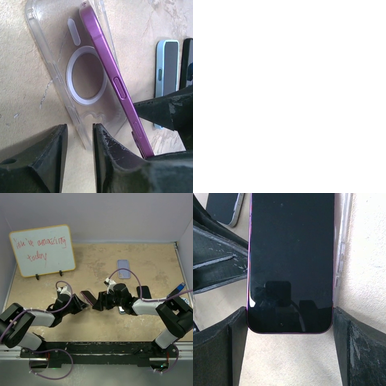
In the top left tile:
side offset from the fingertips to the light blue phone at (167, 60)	right by 0.13 m
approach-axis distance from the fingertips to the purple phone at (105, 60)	0.01 m
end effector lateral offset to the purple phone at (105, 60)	right by 0.02 m
